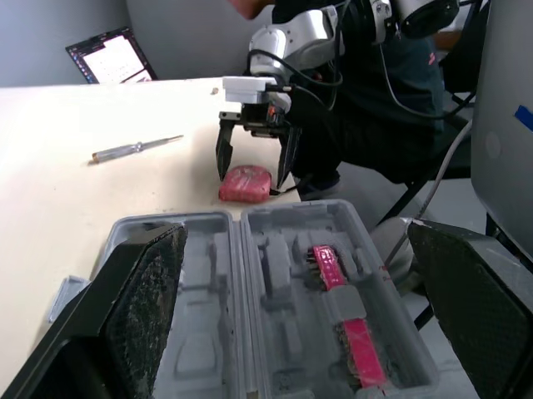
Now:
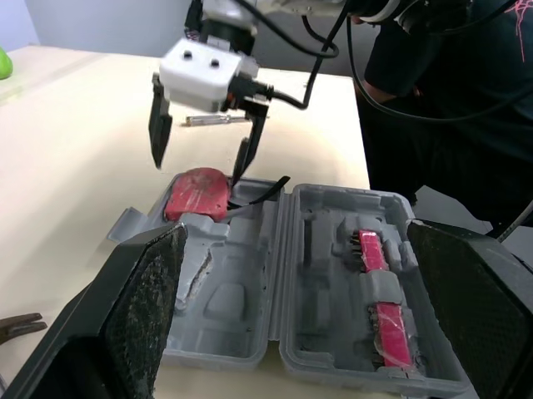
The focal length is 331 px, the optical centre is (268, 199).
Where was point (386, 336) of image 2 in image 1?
[357, 356]
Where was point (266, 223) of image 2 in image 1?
[221, 258]
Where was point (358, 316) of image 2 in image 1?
[328, 338]
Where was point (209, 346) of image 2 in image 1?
out of view
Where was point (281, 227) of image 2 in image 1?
[236, 260]
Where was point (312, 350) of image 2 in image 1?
[291, 387]
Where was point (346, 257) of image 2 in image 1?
[305, 277]
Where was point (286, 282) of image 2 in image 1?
[252, 320]
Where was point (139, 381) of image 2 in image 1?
on the gripper
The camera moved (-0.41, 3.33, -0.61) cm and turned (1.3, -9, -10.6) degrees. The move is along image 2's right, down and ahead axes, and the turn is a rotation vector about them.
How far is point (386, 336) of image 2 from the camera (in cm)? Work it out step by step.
Match in image 1: (357, 356)
Lens distortion: small
With the camera's turn undone = (357, 356) rotated by (-1.3, 9, 10.6) degrees = (383, 393)
Shift in y = 393 - 336 = 57 px
Pixels from centre = 393 - 199 = 194 px
Depth = (focal length × move down - pixels from centre × move ahead) / shift = (331 × 3.33 - 194 × (-0.61)) / 57 = (1102.23 - (-118.34)) / 57 = 1220.57 / 57 = 21.4 cm
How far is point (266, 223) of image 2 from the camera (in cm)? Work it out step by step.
Match in image 1: (221, 258)
Lens distortion: small
With the camera's turn undone = (221, 258) rotated by (-1.3, 9, 10.6) degrees = (262, 260)
Shift in y = 260 - 223 = 37 px
Pixels from centre = 260 - 199 = 61 px
Depth = (focal length × move down - pixels from centre × move ahead) / shift = (331 × 3.33 - 61 × (-0.61)) / 37 = (1102.23 - (-37.21)) / 37 = 1139.44 / 37 = 30.8 cm
